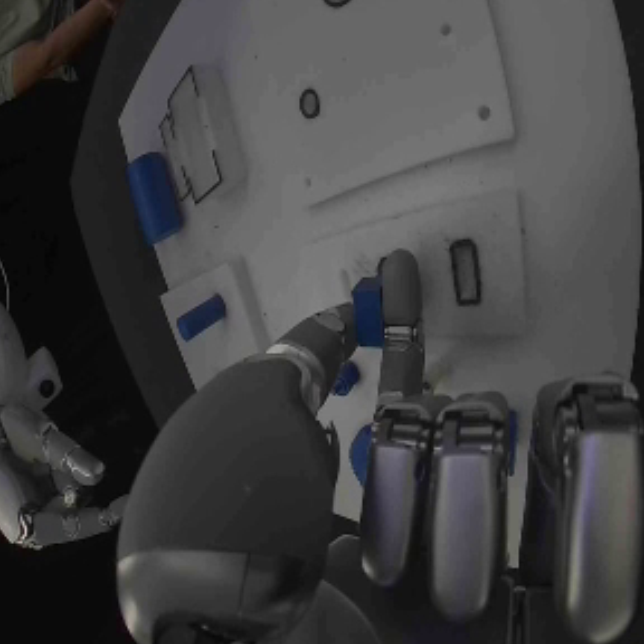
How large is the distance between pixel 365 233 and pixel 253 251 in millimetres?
95

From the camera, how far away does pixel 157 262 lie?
325 millimetres

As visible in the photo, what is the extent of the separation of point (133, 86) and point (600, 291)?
1.295 ft

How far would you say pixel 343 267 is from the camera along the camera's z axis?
0.529ft

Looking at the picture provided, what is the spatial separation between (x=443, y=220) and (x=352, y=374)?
0.096 metres

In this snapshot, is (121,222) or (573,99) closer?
(573,99)

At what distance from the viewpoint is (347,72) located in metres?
0.123

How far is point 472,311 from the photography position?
126 millimetres

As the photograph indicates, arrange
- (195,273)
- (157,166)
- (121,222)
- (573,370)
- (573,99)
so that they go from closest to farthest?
1. (573,99)
2. (573,370)
3. (157,166)
4. (195,273)
5. (121,222)

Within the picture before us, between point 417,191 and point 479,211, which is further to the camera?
point 417,191

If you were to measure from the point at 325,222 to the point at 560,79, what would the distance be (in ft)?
0.416

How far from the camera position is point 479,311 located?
0.406 ft

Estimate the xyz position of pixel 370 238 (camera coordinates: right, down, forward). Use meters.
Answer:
(0.023, -0.033, 0.146)

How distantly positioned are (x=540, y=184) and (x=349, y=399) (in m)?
0.156

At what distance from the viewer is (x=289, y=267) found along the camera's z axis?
19.6 cm

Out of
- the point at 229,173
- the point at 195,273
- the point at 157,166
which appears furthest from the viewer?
the point at 195,273

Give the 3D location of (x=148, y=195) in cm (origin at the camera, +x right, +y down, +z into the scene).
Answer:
(-14.3, -8.6, 22.6)

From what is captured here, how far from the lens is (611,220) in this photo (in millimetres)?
83

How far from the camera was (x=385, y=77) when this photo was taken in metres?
0.114

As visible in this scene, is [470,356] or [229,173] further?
[229,173]

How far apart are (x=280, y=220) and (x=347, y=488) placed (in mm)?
186

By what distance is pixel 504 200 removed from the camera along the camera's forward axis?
0.103 meters

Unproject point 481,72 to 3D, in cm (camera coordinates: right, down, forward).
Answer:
(5.8, -7.8, 9.2)
